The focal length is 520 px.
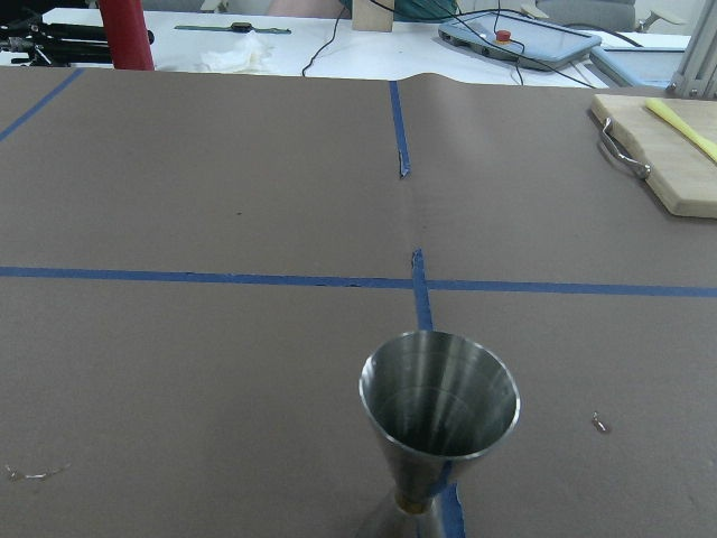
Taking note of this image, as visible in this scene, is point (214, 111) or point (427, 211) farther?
point (214, 111)

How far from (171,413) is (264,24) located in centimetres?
114.9

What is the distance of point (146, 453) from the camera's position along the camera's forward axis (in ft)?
0.87

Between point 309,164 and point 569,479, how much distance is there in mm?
353

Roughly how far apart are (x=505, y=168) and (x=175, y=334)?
0.35 meters

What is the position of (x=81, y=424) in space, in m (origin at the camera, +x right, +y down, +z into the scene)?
(-0.149, 0.081, 0.278)

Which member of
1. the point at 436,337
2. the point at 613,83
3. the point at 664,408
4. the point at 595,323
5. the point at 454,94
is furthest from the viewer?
the point at 613,83

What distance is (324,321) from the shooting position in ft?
1.12

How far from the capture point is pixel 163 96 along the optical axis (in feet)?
2.02

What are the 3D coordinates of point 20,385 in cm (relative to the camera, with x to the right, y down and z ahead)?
(-19.3, 6.4, 29.6)

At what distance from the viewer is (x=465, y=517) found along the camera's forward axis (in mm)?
247

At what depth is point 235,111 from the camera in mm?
589

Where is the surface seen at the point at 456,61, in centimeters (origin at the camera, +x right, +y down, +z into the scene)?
(20.0, -43.2, 106.8)

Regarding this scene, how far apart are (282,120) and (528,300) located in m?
0.35

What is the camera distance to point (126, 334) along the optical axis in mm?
328

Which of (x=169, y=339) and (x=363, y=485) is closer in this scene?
(x=363, y=485)

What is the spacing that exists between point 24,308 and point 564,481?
0.34 metres

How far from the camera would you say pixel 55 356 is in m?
0.31

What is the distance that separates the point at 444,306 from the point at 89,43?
0.82 meters

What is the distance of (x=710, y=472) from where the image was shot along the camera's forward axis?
26.8 cm

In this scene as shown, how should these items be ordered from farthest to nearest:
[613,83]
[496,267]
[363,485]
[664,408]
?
[613,83]
[496,267]
[664,408]
[363,485]

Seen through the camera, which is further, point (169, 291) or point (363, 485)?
point (169, 291)

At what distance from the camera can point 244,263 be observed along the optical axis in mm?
385
